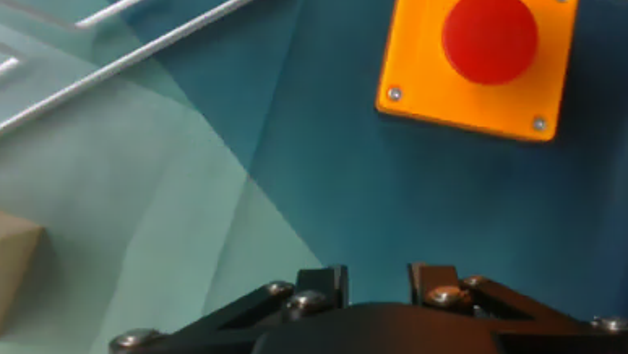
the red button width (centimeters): 3.8
